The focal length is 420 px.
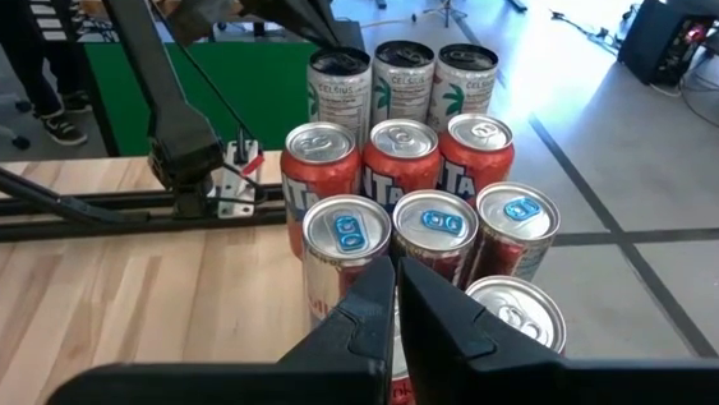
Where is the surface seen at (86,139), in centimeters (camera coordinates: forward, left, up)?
(210.8, 138.9, 31.8)

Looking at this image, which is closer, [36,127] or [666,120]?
[36,127]

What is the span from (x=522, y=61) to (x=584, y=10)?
3.767 feet

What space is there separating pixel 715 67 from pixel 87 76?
400.2cm

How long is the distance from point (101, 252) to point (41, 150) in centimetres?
192.3

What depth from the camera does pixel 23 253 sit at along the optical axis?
1.861 ft

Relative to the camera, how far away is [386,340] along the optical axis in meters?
0.064

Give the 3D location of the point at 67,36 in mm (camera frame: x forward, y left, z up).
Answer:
(1477, 1041, 591)

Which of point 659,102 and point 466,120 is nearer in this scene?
point 466,120

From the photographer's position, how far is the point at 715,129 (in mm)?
2509

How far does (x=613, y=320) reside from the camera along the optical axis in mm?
1460

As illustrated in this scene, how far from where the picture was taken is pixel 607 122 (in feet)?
8.310

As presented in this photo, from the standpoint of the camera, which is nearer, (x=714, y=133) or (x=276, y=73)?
(x=276, y=73)

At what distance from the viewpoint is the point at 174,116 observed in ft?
1.674

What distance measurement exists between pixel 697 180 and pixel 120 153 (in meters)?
2.758

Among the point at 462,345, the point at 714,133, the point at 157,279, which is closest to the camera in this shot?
the point at 462,345

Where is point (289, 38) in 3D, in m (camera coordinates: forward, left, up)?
(1.446, 0.244, 0.568)

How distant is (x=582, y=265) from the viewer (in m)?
1.646

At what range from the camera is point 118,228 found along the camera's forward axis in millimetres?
591

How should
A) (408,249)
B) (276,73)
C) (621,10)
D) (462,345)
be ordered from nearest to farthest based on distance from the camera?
(462,345) → (408,249) → (276,73) → (621,10)

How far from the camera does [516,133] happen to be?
2409 millimetres

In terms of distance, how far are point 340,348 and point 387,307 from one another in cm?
1.6

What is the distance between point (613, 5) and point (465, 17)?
1.347 metres
